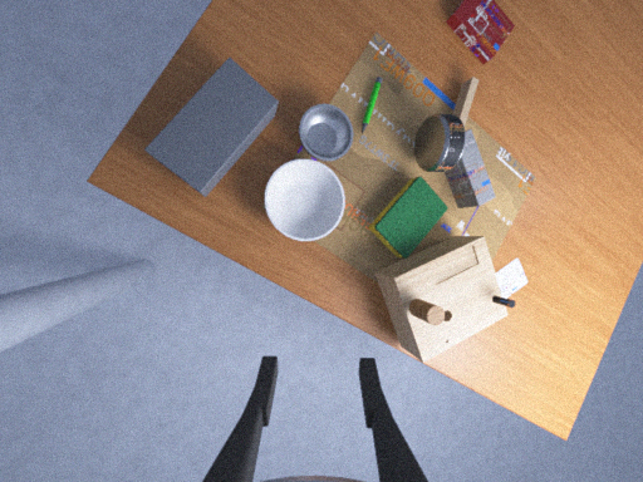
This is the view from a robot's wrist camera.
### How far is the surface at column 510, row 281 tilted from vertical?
90°

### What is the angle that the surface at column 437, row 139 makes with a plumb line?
0°

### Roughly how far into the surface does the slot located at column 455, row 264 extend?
0.4 cm

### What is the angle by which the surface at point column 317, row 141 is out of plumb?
89°

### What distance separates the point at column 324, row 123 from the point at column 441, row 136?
17.2 cm

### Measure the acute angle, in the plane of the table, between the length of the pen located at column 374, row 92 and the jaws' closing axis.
73°

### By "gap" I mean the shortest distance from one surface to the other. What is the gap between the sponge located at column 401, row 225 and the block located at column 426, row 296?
0.8 cm

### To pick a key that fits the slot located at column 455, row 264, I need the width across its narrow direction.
3.1 cm

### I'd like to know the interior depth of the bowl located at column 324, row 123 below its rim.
2.7 cm

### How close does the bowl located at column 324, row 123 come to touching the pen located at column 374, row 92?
2.9 cm

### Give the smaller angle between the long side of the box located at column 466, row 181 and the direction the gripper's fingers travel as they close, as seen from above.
64°

